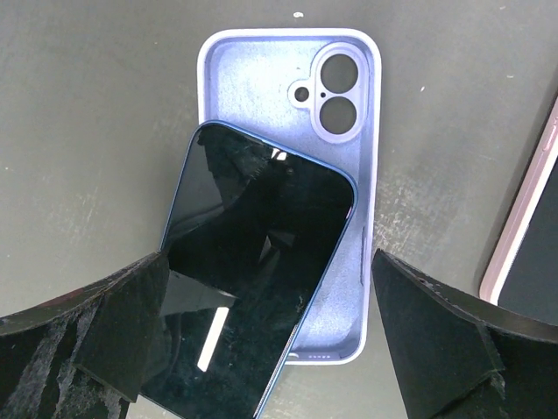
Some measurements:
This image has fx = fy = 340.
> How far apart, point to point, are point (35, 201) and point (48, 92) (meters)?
0.05 m
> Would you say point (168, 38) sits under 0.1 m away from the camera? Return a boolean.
False
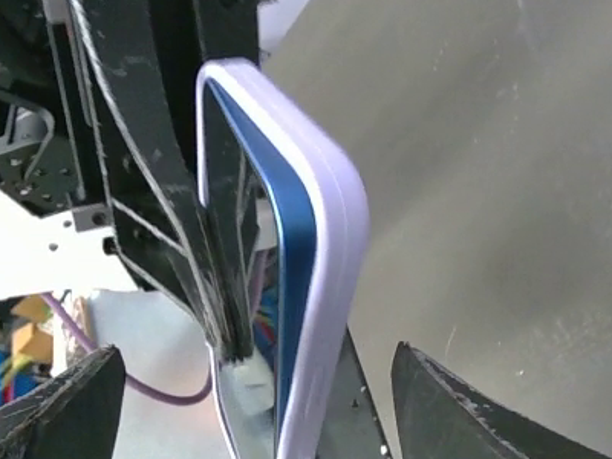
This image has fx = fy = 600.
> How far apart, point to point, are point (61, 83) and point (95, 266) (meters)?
0.22 m
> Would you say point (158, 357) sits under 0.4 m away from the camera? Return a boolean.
False
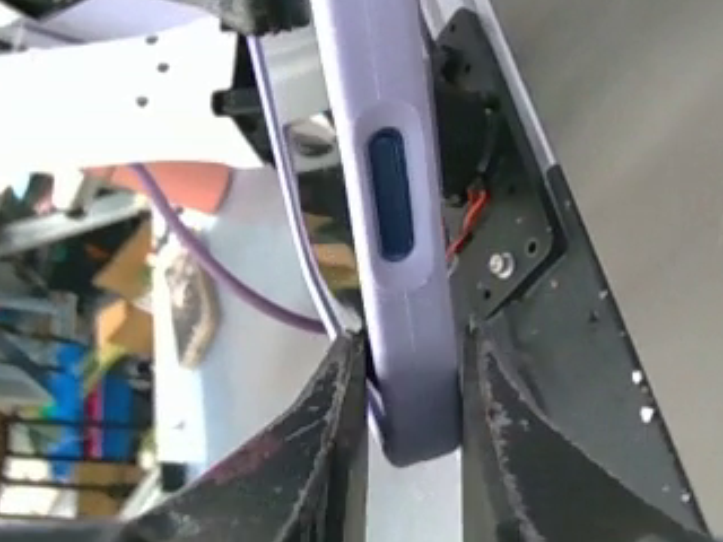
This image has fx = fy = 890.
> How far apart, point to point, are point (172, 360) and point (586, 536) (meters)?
0.88 m
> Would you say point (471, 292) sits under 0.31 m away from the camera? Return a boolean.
False
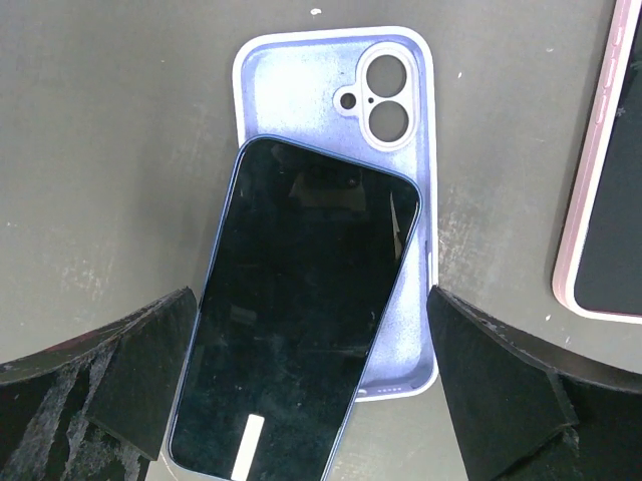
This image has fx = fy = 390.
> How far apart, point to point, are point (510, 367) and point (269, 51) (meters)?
0.14 m
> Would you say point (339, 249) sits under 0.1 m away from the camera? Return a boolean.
False
